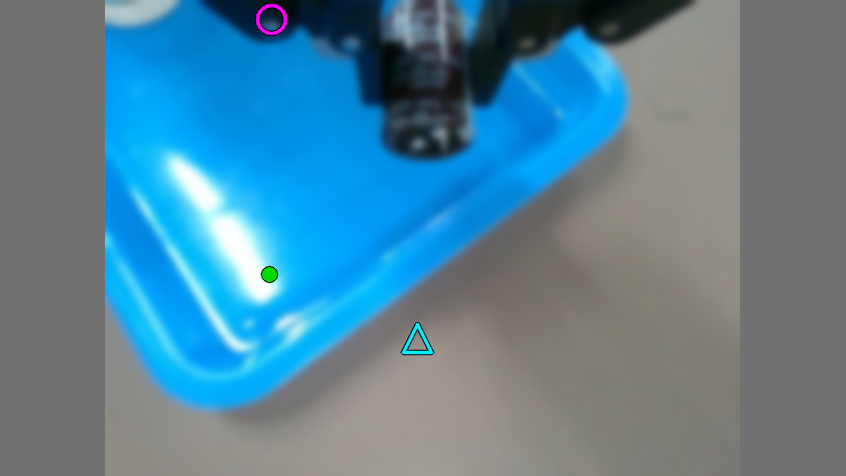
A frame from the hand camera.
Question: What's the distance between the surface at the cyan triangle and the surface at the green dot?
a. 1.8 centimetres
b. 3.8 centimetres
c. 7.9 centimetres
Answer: c

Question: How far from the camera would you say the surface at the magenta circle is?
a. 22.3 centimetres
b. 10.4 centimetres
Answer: b

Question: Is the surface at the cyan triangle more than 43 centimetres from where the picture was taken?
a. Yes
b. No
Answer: b

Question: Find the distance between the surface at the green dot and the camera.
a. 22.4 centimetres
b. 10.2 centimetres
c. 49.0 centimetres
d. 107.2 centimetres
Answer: a

